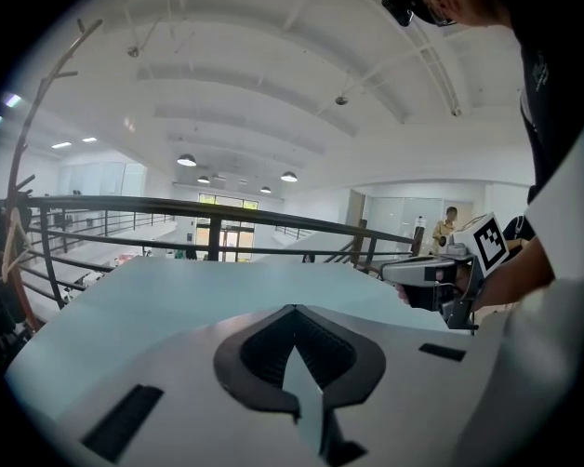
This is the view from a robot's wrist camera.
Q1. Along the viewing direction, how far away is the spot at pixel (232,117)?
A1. 122.5 in

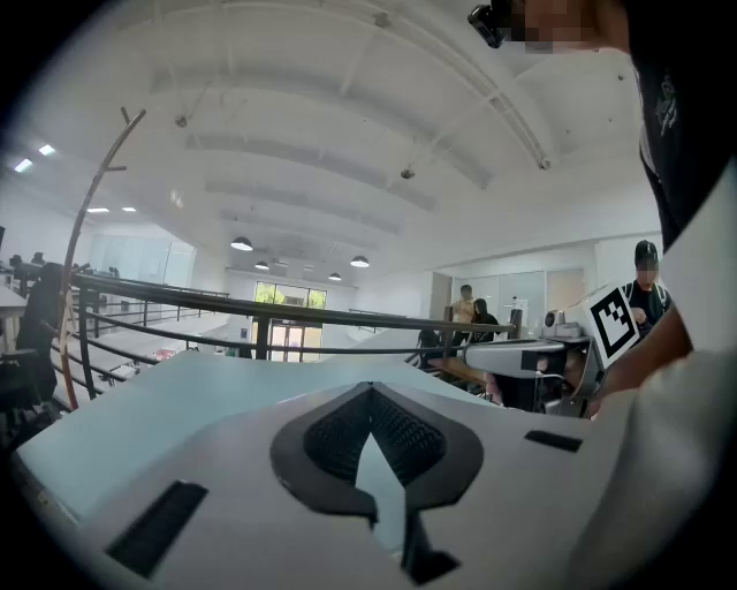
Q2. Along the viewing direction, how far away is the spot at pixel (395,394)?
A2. 3.5 in

